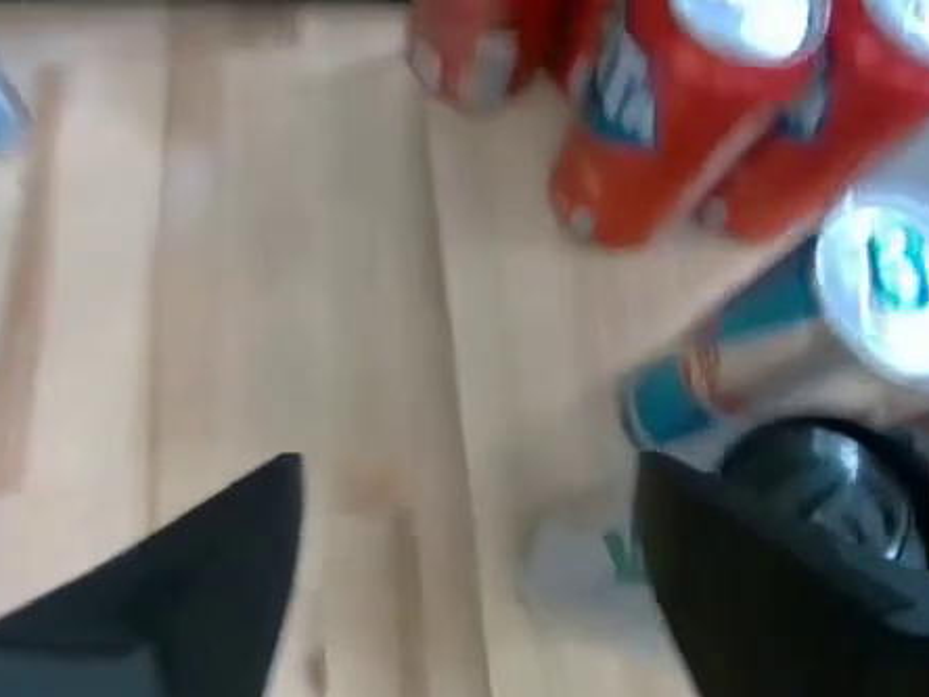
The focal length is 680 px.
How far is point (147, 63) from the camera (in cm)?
38.1
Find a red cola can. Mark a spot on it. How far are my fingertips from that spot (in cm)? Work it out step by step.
Where the fingertips would meet: pixel (483, 487), depth ≈ 10.9 cm
Red cola can: pixel (708, 63), depth ≈ 21.1 cm
Forward = object depth − fingertip depth = 21.1 − 10.9 = 10.2 cm
Right of the fingertips ≈ 8.0 cm
Down from the fingertips ≈ -11.5 cm
Distance = √(forward² + right² + down²) = √(10.2² + 8.0² + (-11.5)²) = 17.3 cm
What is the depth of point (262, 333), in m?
0.34
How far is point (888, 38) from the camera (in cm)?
21.6
